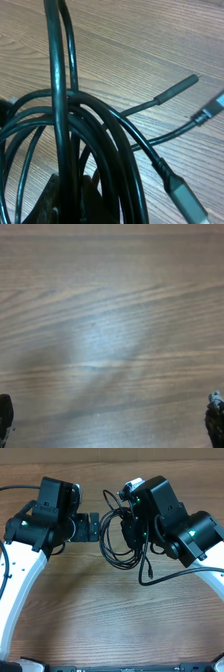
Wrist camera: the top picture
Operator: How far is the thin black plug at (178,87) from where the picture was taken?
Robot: About 40.1 centimeters
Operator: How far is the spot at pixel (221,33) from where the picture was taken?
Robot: About 43.5 centimeters
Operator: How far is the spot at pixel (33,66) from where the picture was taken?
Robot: About 40.7 centimeters
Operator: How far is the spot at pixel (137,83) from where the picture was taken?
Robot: About 40.3 centimeters
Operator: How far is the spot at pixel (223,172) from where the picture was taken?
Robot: About 36.6 centimeters
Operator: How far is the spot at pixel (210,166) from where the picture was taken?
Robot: About 36.8 centimeters
